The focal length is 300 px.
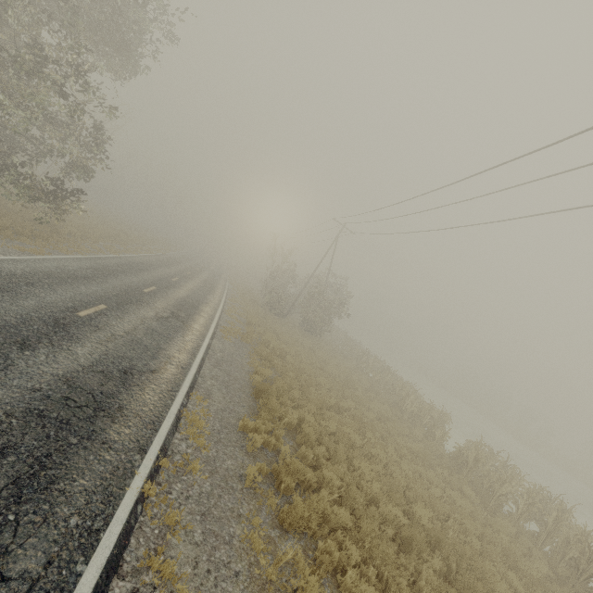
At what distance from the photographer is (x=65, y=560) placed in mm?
3348

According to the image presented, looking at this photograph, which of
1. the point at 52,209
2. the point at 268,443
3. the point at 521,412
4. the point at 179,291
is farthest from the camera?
the point at 521,412

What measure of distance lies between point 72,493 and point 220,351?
8719 millimetres

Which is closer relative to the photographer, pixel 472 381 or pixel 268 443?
pixel 268 443

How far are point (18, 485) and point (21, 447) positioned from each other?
63 cm

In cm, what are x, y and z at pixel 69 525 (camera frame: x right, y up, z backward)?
(-281, -284, -367)

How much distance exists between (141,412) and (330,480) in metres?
4.85

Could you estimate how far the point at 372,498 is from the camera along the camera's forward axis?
8000 mm

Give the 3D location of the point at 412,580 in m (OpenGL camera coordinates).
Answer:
(2.48, -6.06, -6.33)

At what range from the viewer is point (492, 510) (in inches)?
434

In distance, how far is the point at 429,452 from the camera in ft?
44.0

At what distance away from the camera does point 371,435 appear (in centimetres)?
1141

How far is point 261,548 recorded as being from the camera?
4.89m

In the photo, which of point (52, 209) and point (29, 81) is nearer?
point (29, 81)

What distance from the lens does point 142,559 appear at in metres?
3.89

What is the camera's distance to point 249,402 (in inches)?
382

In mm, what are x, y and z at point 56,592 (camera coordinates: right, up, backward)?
(-2482, -3067, -3072)

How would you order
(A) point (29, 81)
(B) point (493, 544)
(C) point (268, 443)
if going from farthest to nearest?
(A) point (29, 81), (B) point (493, 544), (C) point (268, 443)

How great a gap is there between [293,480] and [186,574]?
3.06 meters

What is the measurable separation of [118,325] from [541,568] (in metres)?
14.6

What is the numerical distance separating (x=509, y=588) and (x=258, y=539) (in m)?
7.36

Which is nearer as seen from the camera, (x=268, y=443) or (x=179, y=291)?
(x=268, y=443)
